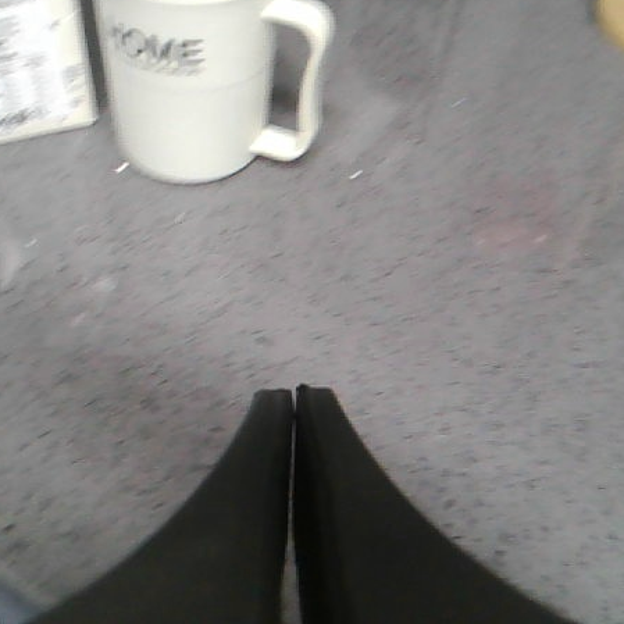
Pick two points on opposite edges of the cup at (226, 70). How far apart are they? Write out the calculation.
Actual size ≈ 9.8 cm
Edges: (106, 70), (320, 70)
Size in the image = 320 - 106 = 214 px
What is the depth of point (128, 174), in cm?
34.5
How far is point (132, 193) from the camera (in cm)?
33.6
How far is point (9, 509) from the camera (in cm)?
23.3
